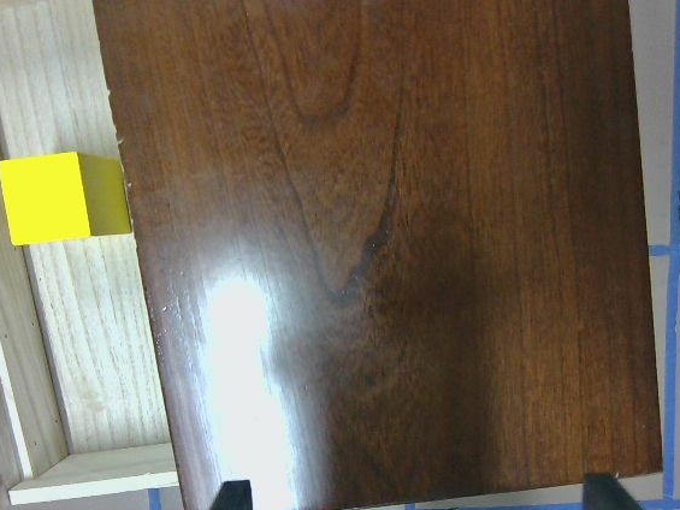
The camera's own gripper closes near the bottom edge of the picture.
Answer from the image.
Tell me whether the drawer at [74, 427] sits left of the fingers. Yes
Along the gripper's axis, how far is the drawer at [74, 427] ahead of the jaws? 11.4 in
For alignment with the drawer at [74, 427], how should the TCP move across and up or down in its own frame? Left 10.1 in, down 3.4 in
